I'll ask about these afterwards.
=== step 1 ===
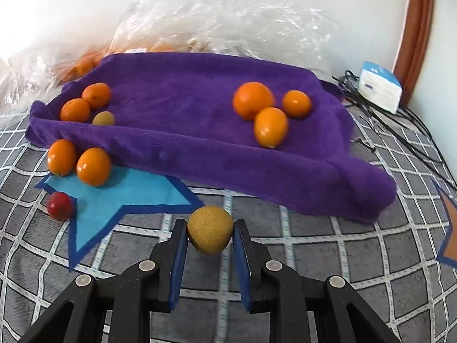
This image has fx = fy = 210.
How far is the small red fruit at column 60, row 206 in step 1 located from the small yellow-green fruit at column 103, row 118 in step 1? Around 10.5 centimetres.
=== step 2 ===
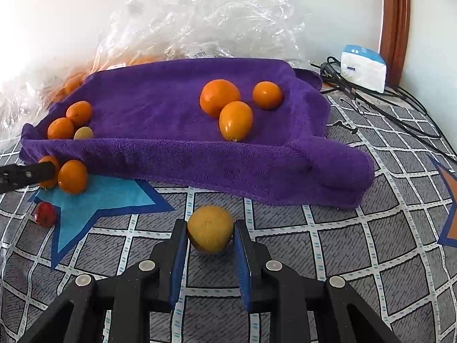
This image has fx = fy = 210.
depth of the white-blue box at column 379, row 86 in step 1 26.6 centimetres.
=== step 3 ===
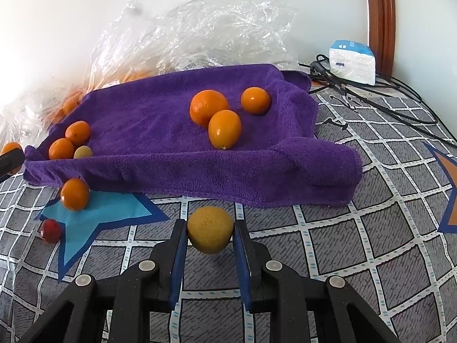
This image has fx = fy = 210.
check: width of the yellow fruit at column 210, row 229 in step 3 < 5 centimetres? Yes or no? Yes.
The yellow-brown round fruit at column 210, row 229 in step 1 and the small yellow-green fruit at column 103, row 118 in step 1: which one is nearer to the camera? The yellow-brown round fruit is closer to the camera.
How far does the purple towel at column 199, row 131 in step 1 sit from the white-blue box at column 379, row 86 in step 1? roughly 34.1 centimetres
